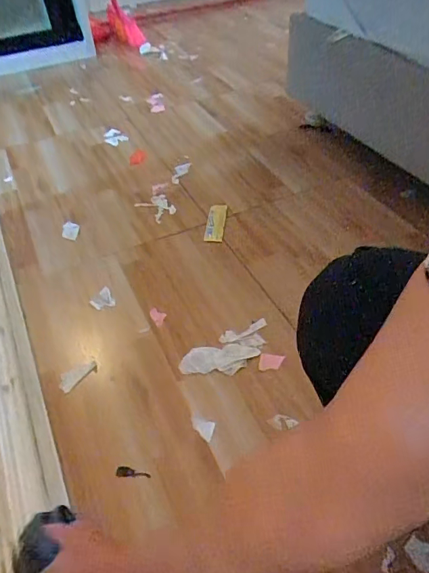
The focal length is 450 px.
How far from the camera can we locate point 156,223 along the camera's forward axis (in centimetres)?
108.4

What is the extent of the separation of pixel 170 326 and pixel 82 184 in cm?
62.2

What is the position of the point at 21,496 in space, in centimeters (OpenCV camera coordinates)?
(-24.5, 26.6, 57.5)

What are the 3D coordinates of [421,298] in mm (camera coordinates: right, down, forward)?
(124, 7, 272)

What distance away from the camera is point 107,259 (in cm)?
97.5

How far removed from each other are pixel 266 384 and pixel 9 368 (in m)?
0.42

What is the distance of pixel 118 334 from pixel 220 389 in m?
0.21

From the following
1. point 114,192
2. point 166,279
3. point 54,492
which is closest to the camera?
point 54,492

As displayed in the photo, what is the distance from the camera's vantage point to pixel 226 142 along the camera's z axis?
1384 millimetres

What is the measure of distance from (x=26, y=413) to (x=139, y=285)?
328mm

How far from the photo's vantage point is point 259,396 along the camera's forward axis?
692 mm

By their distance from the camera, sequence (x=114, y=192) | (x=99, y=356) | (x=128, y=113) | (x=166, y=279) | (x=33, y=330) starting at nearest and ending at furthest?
(x=99, y=356) → (x=33, y=330) → (x=166, y=279) → (x=114, y=192) → (x=128, y=113)

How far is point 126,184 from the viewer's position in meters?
1.24

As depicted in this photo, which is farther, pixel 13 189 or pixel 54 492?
pixel 13 189

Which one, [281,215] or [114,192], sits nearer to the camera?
[281,215]

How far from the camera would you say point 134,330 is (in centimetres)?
79.2

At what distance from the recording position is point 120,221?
1.07 m

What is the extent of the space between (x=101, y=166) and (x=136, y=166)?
0.405 ft

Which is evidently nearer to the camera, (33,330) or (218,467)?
(218,467)

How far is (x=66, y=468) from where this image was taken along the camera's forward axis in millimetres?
636

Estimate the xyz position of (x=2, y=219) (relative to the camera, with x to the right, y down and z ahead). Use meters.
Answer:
(-0.558, -0.177, 1.190)

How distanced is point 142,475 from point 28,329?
0.40m

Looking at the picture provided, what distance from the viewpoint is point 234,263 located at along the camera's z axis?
0.98m
